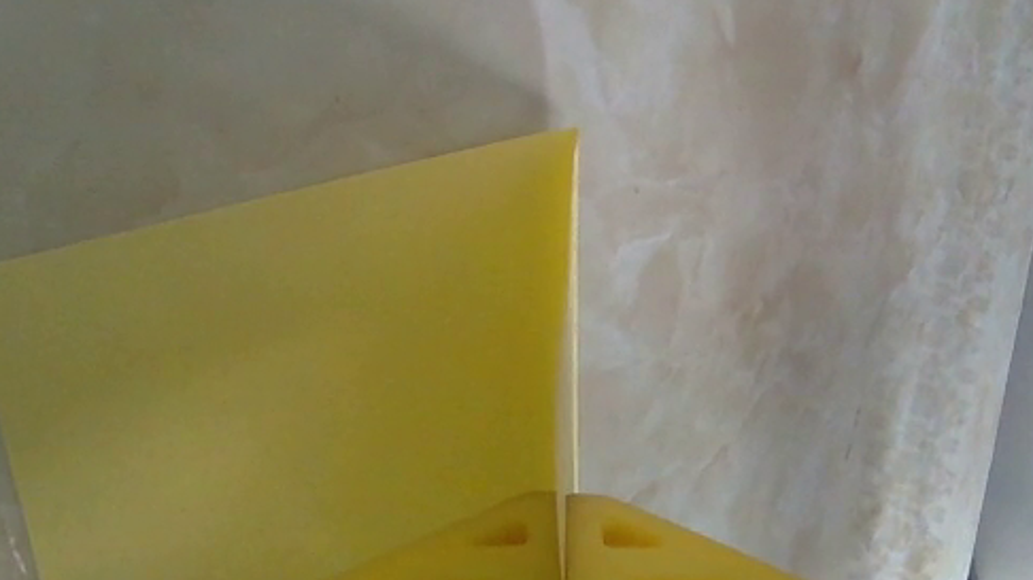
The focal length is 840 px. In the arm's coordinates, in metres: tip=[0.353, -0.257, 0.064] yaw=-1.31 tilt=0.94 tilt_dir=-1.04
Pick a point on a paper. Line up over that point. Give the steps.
Paper: pixel (253, 396)
Spot straight below the gripper: (304, 418)
Gap right in the picture ≈ -0.008 m
Gap up in the picture ≈ 0.006 m
Picture right, in the arm's axes = (cos(yaw), sin(yaw)) = (cos(-1.31), sin(-1.31)) = (0.258, -0.966)
Picture up, in the arm's axes = (-sin(yaw), cos(yaw)) = (0.966, 0.258)
Move = gap right · picture right + gap up · picture up = -0.008 · (0.258, -0.966) + 0.006 · (0.966, 0.258) = (0.004, 0.009) m
Target = tip + move = (0.353, -0.257) + (0.004, 0.009) = (0.357, -0.248) m
Distance to move = √(0.004² + 0.009²) = 0.010 m
Lined up before the move (within 0.02 m)? 0.010 < 0.02, so yes
